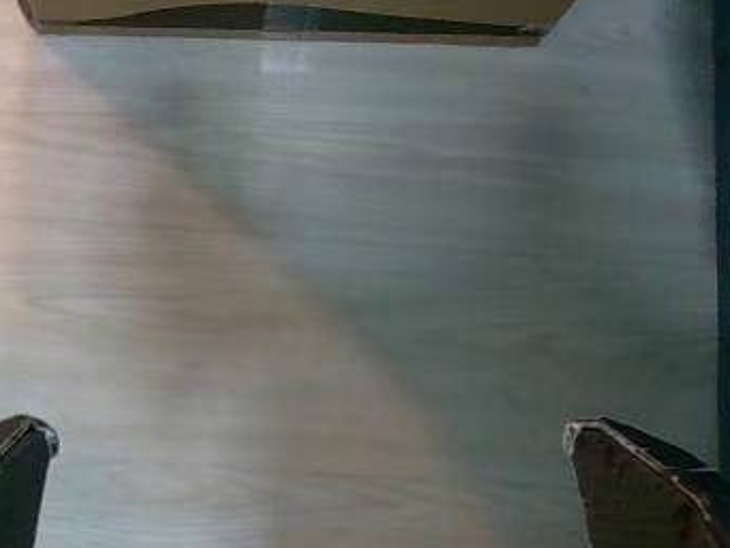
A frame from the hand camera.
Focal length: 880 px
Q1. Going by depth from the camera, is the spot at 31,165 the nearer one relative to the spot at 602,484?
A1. nope

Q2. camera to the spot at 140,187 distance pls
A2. 678mm

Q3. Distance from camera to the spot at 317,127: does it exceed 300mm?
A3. yep

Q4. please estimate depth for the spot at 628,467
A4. 99mm

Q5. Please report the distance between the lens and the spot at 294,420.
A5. 646mm

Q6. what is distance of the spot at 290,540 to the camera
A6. 621mm

